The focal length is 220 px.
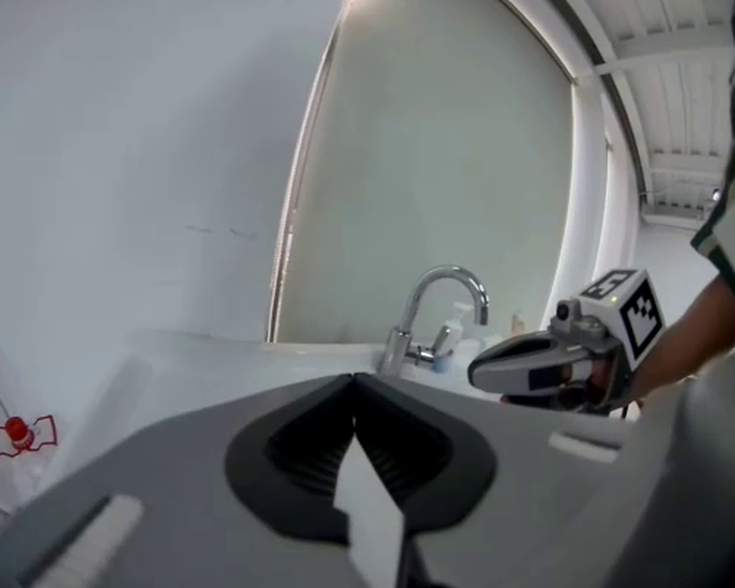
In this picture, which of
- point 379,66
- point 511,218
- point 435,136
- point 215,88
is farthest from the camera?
point 511,218

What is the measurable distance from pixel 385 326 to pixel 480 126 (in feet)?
2.593

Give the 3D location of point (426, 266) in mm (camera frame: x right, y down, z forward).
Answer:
(188, -84, 687)

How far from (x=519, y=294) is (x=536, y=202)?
0.457m

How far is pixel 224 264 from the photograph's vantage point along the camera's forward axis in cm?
32.0

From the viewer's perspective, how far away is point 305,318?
1.861 ft

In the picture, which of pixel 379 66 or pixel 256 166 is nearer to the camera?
pixel 256 166

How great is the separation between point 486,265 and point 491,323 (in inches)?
11.58

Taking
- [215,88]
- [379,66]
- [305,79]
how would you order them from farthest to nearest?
[379,66], [305,79], [215,88]

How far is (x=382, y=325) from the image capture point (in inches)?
26.78

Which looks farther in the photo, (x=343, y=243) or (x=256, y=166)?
(x=343, y=243)

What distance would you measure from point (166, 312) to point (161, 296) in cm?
3.0

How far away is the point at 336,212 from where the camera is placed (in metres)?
0.517

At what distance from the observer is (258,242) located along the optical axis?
1.092 feet

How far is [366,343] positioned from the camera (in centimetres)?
67.4

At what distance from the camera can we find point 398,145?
529mm

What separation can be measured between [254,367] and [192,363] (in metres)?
0.108

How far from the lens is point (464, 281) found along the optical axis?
0.348 meters

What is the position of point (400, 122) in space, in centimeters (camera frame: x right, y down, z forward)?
(10.2, -47.6, 50.9)

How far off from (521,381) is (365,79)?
2.318ft

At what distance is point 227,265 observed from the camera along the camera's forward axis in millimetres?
323

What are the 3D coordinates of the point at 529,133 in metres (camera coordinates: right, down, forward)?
(0.780, -0.718, 0.757)

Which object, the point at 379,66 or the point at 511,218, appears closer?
the point at 379,66
